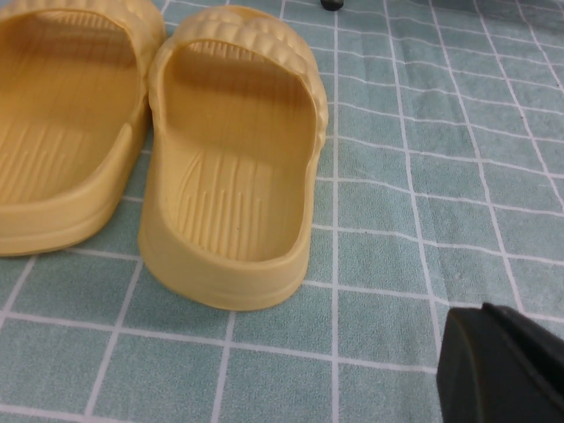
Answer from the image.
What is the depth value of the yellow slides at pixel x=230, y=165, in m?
The camera is 0.290 meters from the yellow slides at pixel x=230, y=165.
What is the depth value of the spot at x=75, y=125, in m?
The camera is 0.295 meters from the spot at x=75, y=125.
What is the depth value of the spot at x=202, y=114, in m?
The camera is 0.320 meters from the spot at x=202, y=114.
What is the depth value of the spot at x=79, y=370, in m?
The camera is 0.210 meters from the spot at x=79, y=370.
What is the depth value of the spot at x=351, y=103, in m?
The camera is 0.376 meters from the spot at x=351, y=103.
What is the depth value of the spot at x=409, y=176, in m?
The camera is 0.328 meters from the spot at x=409, y=176.
